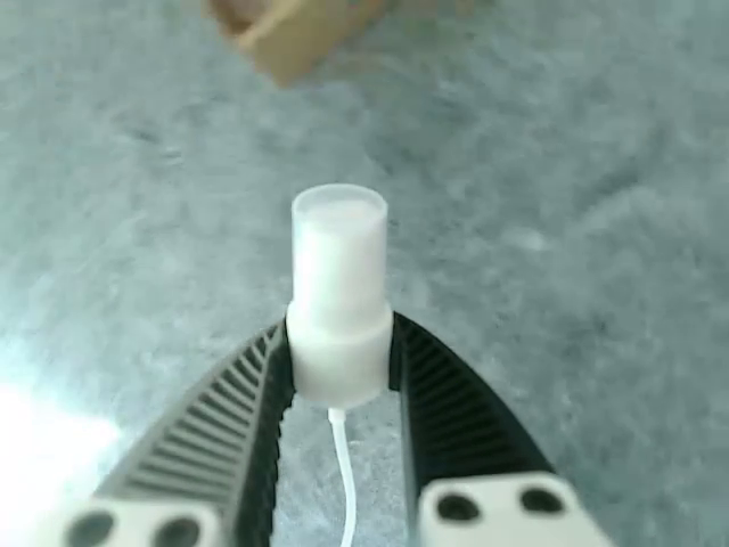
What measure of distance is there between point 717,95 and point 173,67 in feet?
0.853

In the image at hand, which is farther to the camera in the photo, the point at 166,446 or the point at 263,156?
the point at 263,156

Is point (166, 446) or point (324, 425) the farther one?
point (324, 425)

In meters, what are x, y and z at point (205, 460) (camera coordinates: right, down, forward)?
(-0.026, 0.031, 0.086)

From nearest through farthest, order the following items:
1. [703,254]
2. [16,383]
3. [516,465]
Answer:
[516,465], [703,254], [16,383]

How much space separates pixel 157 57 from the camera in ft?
0.906

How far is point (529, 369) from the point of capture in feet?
0.771

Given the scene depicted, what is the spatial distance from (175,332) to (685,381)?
0.805 ft

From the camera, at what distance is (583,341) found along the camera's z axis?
23.1 cm

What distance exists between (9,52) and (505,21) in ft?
0.906

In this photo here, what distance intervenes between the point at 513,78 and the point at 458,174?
49 millimetres

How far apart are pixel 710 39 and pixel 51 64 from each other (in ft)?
1.090

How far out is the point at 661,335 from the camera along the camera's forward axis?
0.226 m

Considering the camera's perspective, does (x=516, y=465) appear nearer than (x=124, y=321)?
Yes

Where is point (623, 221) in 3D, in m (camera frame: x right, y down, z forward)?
(0.115, -0.024, 0.228)

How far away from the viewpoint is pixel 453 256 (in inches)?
9.46

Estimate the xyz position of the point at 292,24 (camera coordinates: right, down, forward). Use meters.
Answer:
(-0.030, -0.104, 0.214)

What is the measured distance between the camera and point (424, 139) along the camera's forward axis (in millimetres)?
241

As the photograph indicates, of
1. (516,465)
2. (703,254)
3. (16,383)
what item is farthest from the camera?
(16,383)

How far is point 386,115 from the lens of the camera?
245 mm

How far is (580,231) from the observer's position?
23.1 centimetres

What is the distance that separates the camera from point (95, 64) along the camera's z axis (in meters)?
0.284

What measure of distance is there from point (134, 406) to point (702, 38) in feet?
1.065
